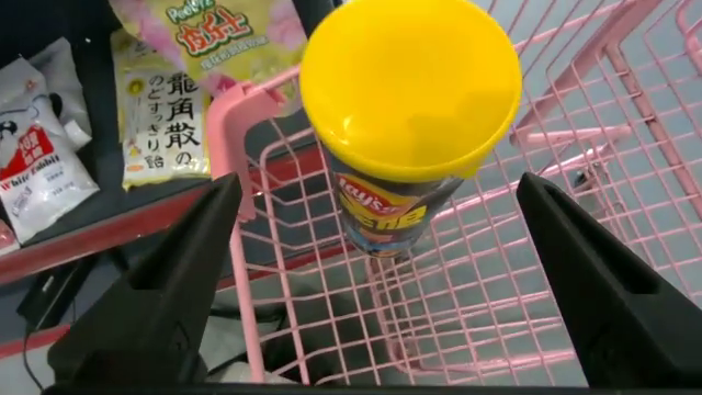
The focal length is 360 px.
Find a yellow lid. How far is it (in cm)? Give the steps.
Pixel: (410, 76)
Endpoints: (301, 91), (520, 91)
Size in pixels = 520 - 301 = 219 px
Physical size ≈ 6.1 cm
Distance from the camera = focal length × physical size / size in pixels = 360 × 6.1 / 219 = 10.0 cm
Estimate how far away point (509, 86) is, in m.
0.10
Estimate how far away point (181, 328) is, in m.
0.08
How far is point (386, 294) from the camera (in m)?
0.75
